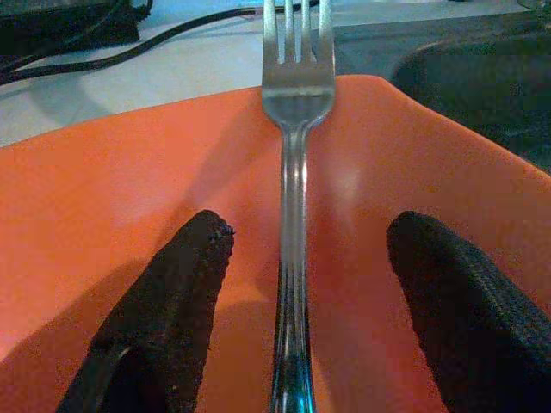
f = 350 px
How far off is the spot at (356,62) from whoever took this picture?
Looks like 28.9 centimeters.
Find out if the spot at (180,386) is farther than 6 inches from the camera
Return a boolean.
false
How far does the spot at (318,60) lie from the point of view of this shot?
The depth is 13.2 centimeters.
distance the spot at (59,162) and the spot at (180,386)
My estimate is 8.5 centimeters.
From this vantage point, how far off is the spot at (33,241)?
Roughly 10.9 centimeters from the viewpoint.
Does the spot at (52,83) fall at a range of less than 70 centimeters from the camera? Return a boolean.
true
